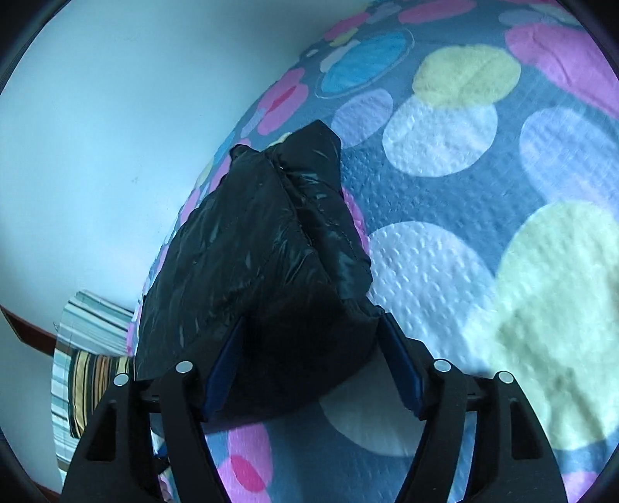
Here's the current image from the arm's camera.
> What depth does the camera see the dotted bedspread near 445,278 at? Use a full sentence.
The camera sees the dotted bedspread near 445,278 at a depth of 3.9 inches.
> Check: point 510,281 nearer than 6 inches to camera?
Yes.
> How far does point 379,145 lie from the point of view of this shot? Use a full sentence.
Looking through the camera, point 379,145 is about 6.2 inches away.
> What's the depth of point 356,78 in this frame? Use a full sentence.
Seen from the camera, point 356,78 lies at a depth of 8.5 inches.
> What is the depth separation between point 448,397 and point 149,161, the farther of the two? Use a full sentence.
The depth offset of point 149,161 relative to point 448,397 is 18.5 inches.
